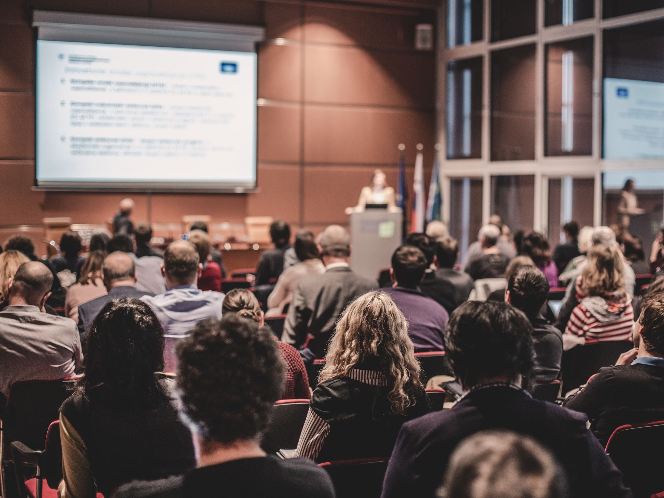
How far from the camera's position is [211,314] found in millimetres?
3568

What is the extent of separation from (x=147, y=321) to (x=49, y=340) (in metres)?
1.32

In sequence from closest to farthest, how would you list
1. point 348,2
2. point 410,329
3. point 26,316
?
point 26,316 → point 410,329 → point 348,2

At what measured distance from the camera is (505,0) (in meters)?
10.3

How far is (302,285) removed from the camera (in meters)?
4.04

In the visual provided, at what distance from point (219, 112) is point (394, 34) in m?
3.45

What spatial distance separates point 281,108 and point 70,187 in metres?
3.37

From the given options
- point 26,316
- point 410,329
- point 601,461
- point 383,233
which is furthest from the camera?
point 383,233

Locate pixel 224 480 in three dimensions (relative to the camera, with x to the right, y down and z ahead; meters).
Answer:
(-0.19, 0.42, 1.17)

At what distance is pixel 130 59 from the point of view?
30.2ft

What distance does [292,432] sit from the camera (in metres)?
2.46

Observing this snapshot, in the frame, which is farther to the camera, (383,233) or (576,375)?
(383,233)

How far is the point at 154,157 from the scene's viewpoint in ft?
31.1

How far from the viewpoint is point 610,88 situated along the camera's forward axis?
349 inches

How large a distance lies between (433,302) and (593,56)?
267 inches

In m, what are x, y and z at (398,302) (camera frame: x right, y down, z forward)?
(0.37, 0.30, 3.67)

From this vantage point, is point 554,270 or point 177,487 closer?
point 177,487

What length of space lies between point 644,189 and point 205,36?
6521mm

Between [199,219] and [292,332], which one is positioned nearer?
[292,332]

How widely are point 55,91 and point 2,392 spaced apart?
686cm

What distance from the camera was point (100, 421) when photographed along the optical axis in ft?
5.90

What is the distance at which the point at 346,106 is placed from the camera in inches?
423

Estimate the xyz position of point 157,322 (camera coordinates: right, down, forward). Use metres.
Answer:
(-0.53, 0.22, 1.97)
